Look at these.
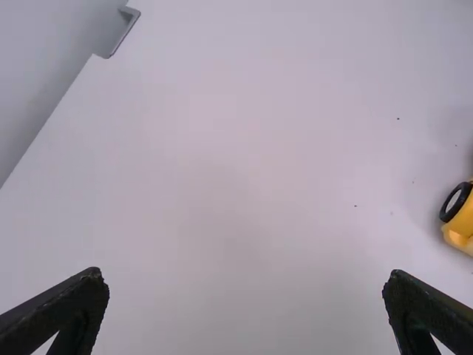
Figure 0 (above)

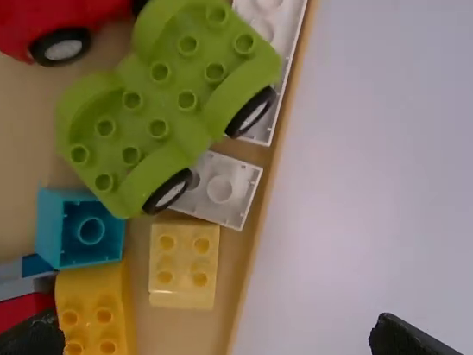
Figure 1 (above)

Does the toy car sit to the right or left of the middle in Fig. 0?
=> Right
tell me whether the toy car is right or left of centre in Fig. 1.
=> Left
